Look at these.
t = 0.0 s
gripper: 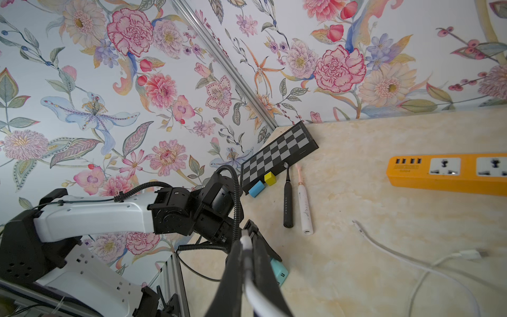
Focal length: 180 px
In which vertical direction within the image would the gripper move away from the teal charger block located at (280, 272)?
up

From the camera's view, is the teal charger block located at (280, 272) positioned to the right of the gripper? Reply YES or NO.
YES

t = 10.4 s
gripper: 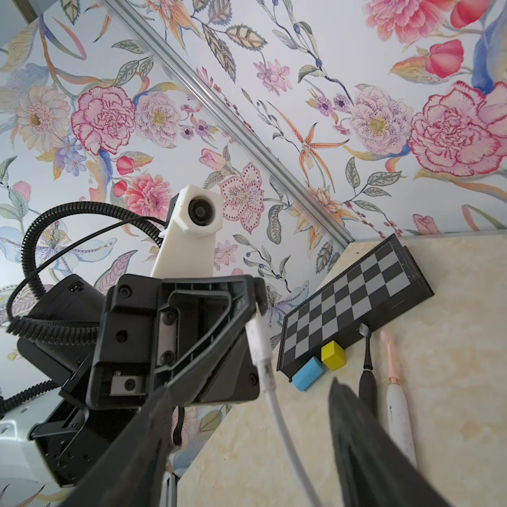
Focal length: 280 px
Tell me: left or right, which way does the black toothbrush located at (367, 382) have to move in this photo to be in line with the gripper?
left

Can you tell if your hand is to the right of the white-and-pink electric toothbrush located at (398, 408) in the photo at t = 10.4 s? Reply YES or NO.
NO

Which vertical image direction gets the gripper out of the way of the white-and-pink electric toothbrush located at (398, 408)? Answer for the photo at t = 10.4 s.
up

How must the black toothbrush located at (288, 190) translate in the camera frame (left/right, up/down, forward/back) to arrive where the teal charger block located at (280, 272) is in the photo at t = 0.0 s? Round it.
5 centimeters to the left, then 13 centimeters down, then 15 centimeters back

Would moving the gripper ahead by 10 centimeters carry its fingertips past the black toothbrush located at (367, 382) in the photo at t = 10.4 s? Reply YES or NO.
NO

